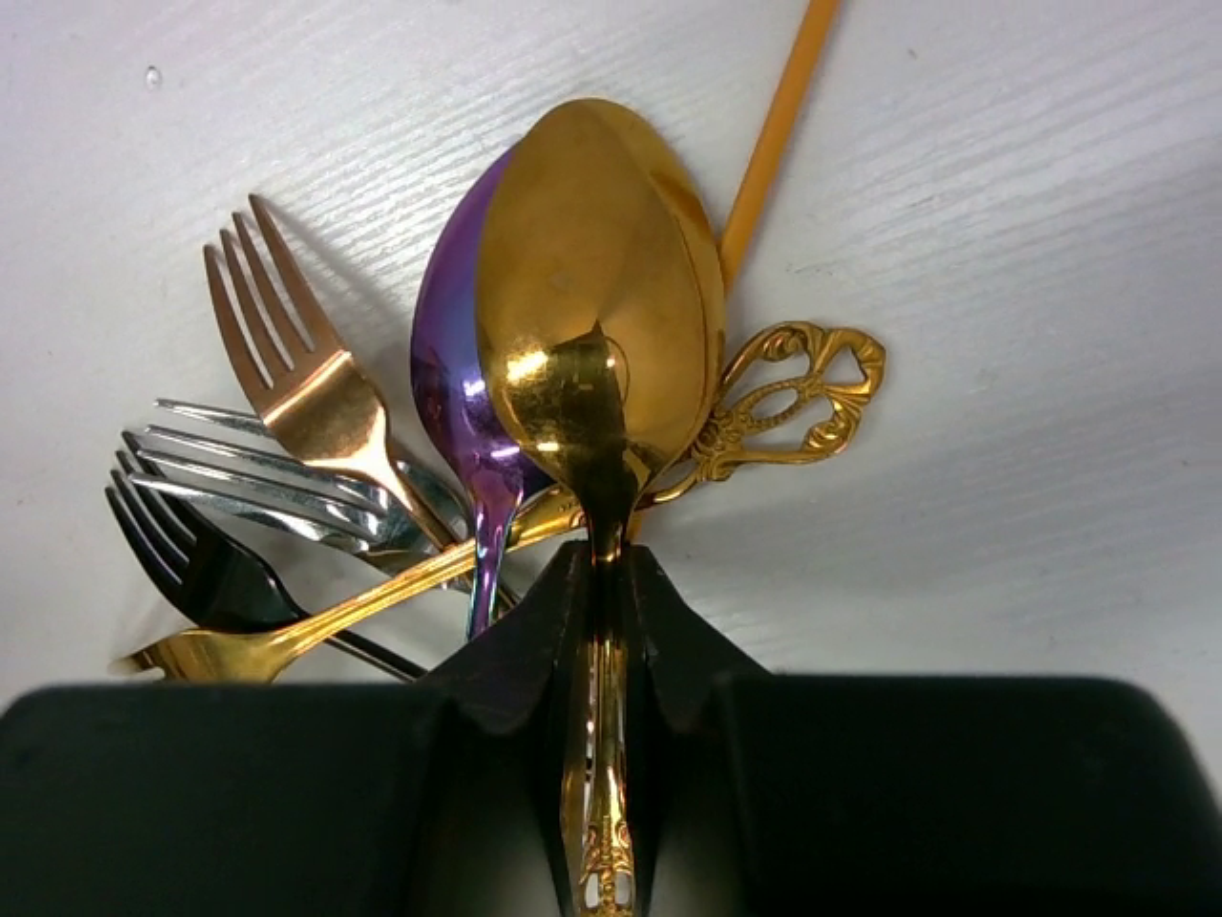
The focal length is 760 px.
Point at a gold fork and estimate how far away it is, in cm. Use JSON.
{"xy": [316, 400], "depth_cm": 14.1}
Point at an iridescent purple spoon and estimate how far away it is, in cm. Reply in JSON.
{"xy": [493, 469], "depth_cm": 13.5}
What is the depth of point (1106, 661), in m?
0.142
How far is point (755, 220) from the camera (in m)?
0.134
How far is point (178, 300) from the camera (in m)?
0.163
